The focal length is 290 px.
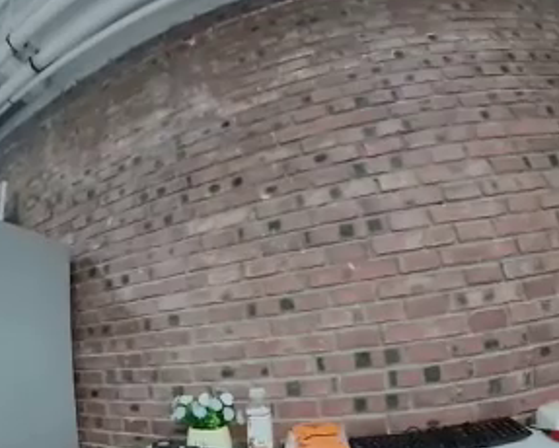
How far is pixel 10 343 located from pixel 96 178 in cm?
76.8

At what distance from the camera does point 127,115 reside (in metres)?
1.177

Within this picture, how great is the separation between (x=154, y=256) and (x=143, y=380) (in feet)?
1.413

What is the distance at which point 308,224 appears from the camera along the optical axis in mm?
883

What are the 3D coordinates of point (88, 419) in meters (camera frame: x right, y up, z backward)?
(-0.671, -0.700, -0.751)

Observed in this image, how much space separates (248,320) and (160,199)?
53.0 centimetres

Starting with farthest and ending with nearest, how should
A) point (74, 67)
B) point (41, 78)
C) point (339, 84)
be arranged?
point (74, 67)
point (41, 78)
point (339, 84)

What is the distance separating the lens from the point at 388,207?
868 millimetres

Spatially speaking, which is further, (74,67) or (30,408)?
(74,67)

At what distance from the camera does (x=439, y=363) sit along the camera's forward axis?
27.86 inches

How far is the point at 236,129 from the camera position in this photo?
103.7 cm

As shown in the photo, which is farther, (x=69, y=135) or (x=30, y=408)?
(x=69, y=135)

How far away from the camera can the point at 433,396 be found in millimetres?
679

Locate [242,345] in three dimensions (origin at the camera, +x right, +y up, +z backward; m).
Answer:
(-0.094, -0.342, -0.788)

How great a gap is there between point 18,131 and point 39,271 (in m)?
1.274

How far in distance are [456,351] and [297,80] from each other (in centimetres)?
95.9

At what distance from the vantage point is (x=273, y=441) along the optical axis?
669mm

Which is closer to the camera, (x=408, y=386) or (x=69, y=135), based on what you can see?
(x=408, y=386)

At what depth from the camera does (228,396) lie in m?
0.670

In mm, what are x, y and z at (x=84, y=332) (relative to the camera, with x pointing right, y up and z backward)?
(-715, -380, -876)

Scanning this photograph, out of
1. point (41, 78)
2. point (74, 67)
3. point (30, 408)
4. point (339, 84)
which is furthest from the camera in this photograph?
point (74, 67)

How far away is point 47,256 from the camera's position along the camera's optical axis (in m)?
0.808

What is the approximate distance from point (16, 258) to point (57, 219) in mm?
462
